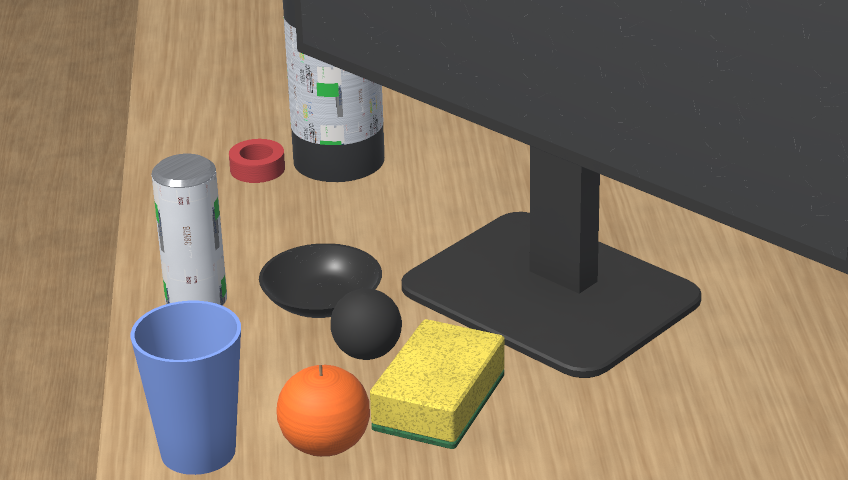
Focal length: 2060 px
How far back from the lens is the bowl located at [317, 277] in feet?
5.9

Depth estimate for the cup located at [191, 386], please. [feet]
5.0

Along the viewing direction, how far away is the ball located at [366, 324] in feet?
5.4

How far off is point [138, 35] from whoever took this picture in feet?
7.3

